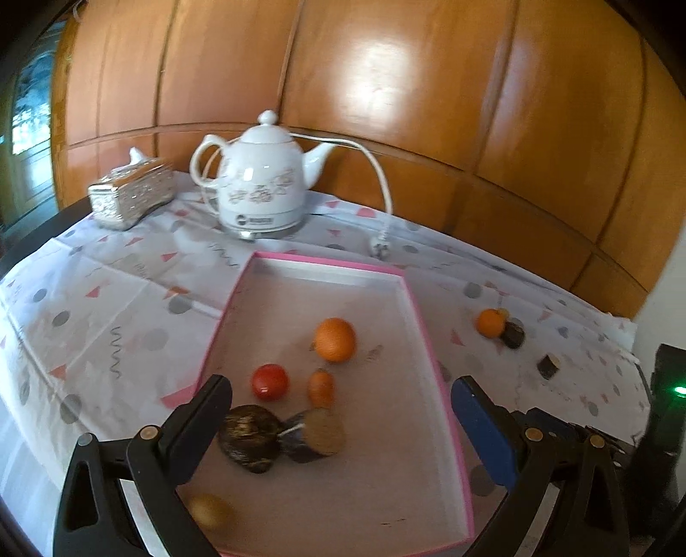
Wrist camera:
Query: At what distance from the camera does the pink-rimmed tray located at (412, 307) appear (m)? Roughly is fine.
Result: Maybe 0.28 m.
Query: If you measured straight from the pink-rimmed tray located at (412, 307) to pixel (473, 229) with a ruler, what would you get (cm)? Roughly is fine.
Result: About 32 cm apart.
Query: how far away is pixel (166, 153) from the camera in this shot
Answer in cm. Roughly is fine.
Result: About 51 cm.
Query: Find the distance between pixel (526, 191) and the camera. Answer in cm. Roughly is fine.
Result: Maybe 40 cm.
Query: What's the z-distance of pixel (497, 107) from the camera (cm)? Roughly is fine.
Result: Estimated at 32 cm.
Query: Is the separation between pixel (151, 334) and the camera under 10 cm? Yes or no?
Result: No
